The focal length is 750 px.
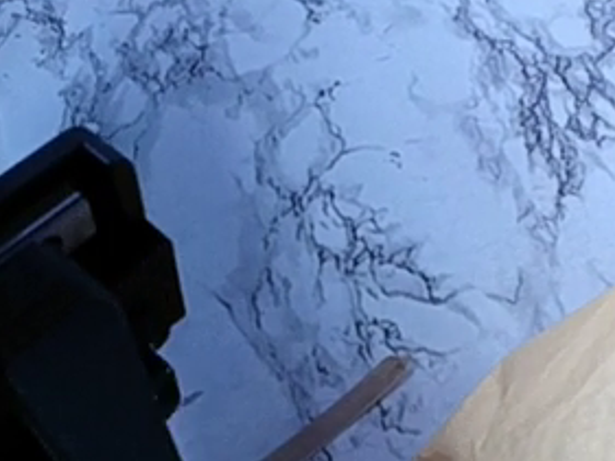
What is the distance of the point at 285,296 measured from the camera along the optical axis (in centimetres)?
29.3

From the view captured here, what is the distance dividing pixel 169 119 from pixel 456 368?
0.204 m

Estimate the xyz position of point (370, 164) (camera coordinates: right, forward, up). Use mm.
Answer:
(28, 336, 29)

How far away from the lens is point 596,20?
0.387m

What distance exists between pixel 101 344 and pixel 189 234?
0.725 feet

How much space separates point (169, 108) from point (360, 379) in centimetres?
19.4

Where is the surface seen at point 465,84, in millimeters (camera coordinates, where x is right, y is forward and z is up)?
(78, 365, 72)

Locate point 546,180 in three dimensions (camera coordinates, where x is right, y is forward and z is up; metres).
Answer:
(0.102, 0.314, 0.022)

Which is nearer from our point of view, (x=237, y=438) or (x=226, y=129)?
(x=237, y=438)

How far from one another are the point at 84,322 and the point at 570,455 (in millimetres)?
97

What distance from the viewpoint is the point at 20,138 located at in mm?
397

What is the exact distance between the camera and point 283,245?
31.1cm

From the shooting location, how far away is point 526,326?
267 mm

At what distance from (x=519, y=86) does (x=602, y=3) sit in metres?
0.097

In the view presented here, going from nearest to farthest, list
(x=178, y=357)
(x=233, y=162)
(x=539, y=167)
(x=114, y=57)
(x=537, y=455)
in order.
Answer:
(x=537, y=455) → (x=178, y=357) → (x=539, y=167) → (x=233, y=162) → (x=114, y=57)

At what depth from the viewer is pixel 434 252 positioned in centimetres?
29.6

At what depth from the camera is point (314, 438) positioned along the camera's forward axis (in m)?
0.249

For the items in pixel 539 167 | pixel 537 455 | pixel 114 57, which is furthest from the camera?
pixel 114 57

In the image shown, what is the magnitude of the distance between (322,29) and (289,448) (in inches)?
9.98

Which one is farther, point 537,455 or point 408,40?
point 408,40

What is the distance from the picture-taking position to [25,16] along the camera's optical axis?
502 mm

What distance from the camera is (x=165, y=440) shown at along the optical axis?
0.335 ft

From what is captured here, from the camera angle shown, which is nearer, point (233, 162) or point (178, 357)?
point (178, 357)
